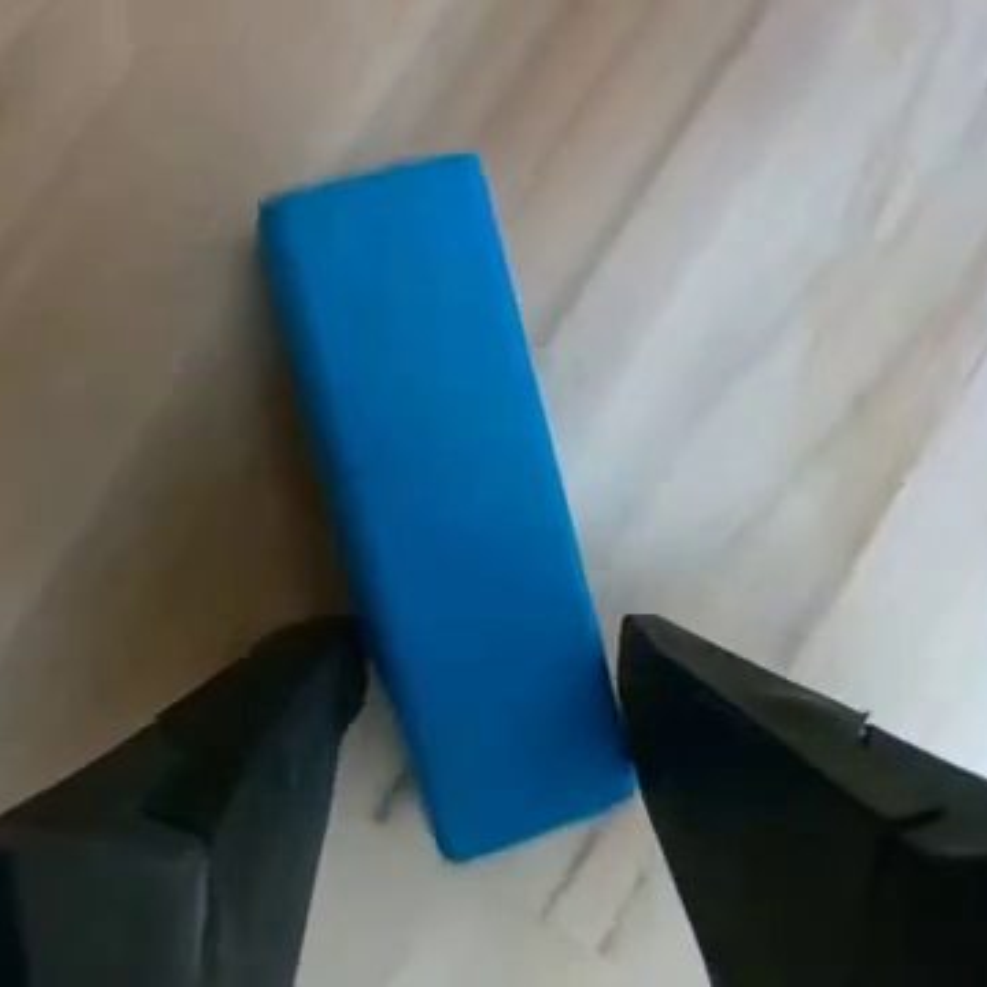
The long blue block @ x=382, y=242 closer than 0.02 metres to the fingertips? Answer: no
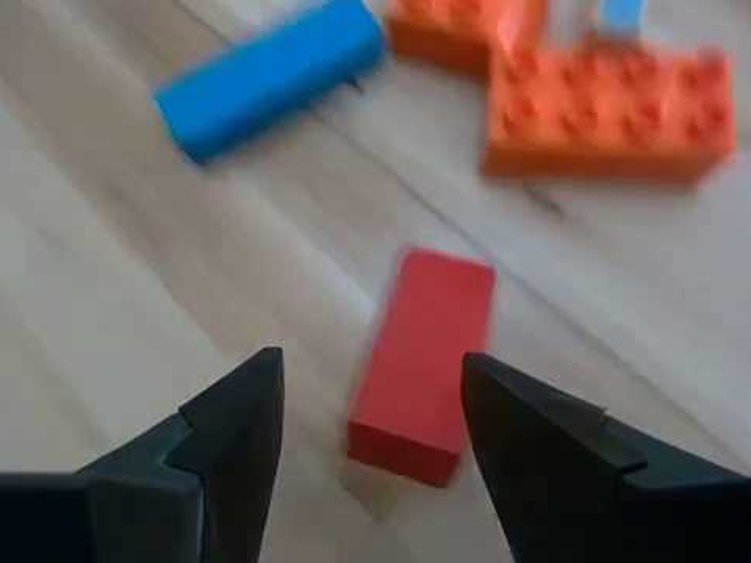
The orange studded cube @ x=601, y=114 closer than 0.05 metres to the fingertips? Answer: no
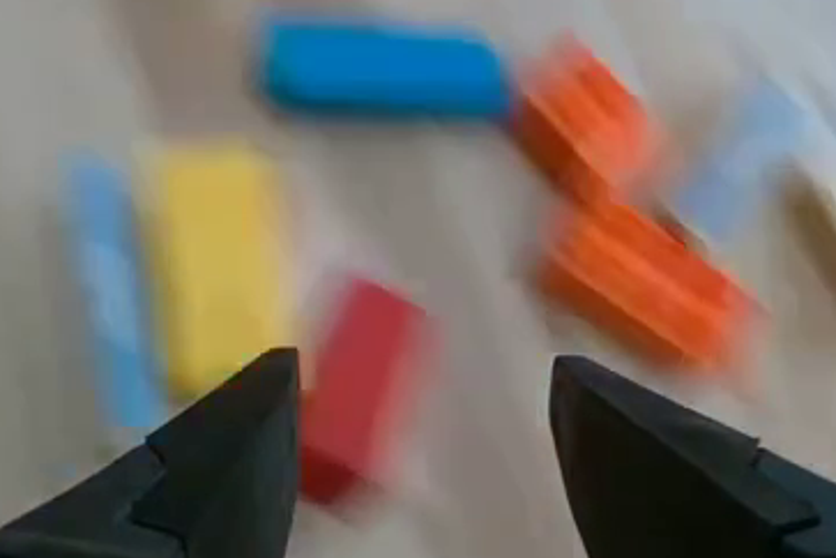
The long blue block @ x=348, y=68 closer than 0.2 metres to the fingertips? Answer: yes
